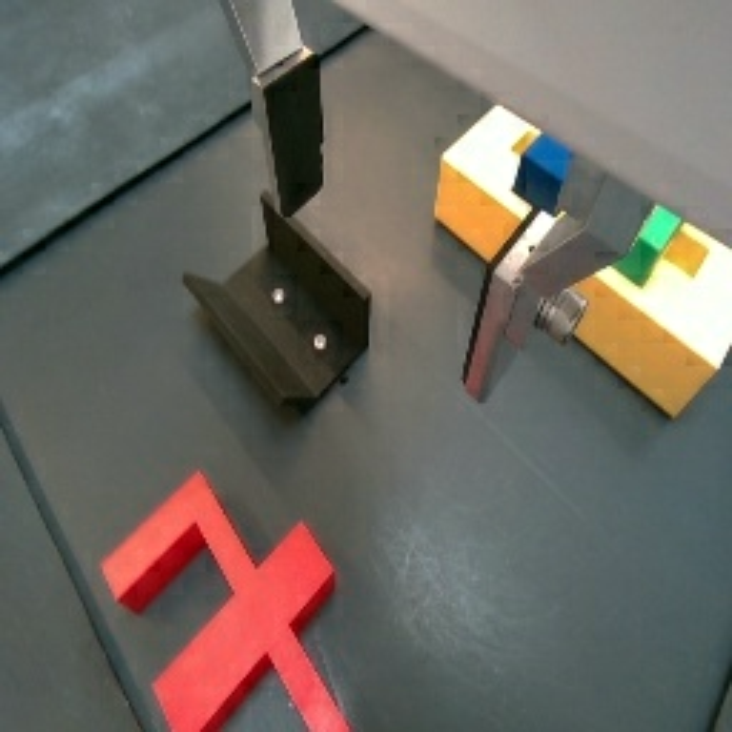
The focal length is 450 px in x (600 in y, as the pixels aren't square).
Q1. what is distance between the point at (147,233) and the point at (467,647)
[A] 55.3 centimetres
[B] 37.3 centimetres
[C] 25.1 centimetres
[D] 17.0 centimetres
A1. B

Q2. Judging from the image, how far is the point at (538,418) from the point at (78,438)?
[A] 34.0 centimetres
[B] 20.2 centimetres
A2. A

Q3. What's the depth to the point at (87,164)?
[A] 67.3 centimetres
[B] 41.3 centimetres
A3. B

Q4. Could you tell me how far apart the point at (636,401) and the point at (533,547) really are?
[A] 12.8 centimetres
[B] 6.5 centimetres
[C] 49.4 centimetres
[D] 25.1 centimetres
A4. A

